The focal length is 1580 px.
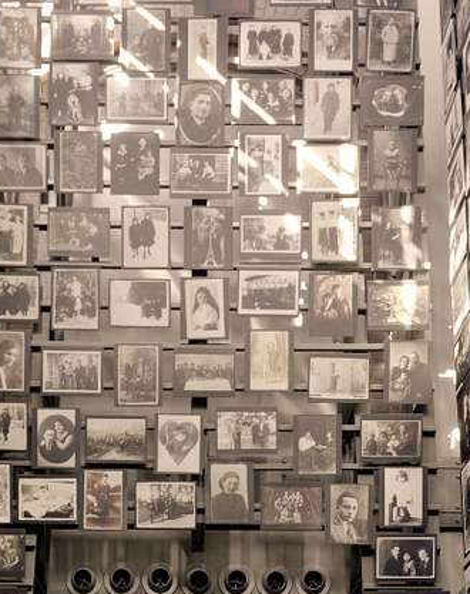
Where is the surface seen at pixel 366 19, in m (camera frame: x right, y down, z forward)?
(1.16, -2.45, 14.22)

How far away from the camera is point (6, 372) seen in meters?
13.2

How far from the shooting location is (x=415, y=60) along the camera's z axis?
14.1 meters

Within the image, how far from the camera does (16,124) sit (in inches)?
546

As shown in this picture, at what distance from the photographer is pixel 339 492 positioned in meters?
13.1

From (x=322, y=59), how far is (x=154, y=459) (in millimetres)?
3854

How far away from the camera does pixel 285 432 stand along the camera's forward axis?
43.9 ft

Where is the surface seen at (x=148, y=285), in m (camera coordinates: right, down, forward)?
(-0.73, -0.09, 13.45)

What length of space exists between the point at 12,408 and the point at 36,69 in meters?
3.09

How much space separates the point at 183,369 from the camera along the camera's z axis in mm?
13285

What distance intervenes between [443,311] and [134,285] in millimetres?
2697

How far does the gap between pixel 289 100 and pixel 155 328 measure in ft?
7.84

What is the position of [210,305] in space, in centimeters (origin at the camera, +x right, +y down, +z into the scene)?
(-21, 7, 1343)

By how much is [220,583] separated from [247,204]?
327 cm

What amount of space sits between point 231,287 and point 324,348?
0.96 metres

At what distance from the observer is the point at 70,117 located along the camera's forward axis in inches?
545

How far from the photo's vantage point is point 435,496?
43.4 ft

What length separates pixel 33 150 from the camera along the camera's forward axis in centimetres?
1378
